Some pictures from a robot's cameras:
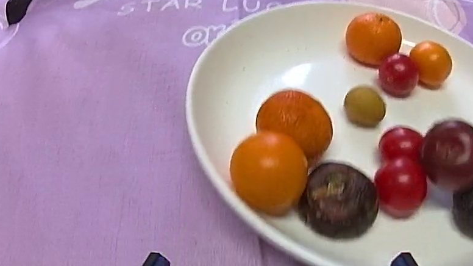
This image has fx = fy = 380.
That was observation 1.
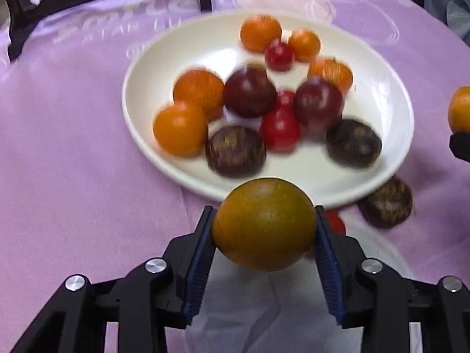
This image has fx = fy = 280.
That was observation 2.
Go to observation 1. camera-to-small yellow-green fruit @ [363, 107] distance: 0.239 metres
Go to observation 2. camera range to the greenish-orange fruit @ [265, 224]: 0.094 metres
